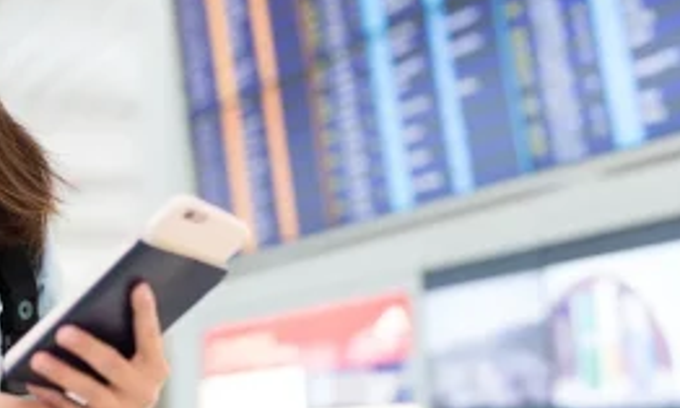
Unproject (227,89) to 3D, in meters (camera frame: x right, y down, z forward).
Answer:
(-0.33, -0.34, 3.82)

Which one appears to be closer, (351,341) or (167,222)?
(167,222)

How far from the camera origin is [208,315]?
160 inches

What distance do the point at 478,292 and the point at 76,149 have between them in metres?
10.4

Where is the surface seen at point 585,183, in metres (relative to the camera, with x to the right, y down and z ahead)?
(0.50, -0.05, 2.74)

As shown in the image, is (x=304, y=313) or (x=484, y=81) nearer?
(x=484, y=81)

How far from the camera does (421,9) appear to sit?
10.1 ft

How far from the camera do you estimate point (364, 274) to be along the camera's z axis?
3356 millimetres

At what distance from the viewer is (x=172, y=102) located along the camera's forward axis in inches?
165

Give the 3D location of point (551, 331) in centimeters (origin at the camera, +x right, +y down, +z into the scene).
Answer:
(43, 26, 277)

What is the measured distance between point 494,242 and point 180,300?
2.03m

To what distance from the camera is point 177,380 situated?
4220mm

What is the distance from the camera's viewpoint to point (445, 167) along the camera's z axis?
3.06 meters

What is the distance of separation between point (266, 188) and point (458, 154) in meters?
0.83

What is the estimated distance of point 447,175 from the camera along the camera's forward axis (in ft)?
10.0

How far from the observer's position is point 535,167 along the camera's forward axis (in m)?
2.83

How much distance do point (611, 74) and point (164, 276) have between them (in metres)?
1.82

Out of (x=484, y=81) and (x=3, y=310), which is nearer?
(x=3, y=310)

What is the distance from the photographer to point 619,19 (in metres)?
2.59

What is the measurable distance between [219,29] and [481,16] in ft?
3.75

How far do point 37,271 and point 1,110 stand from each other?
0.18 metres

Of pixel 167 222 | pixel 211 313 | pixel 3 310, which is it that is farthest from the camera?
pixel 211 313

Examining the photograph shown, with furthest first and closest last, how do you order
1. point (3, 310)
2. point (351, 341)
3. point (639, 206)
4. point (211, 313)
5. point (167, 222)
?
point (211, 313)
point (351, 341)
point (639, 206)
point (3, 310)
point (167, 222)
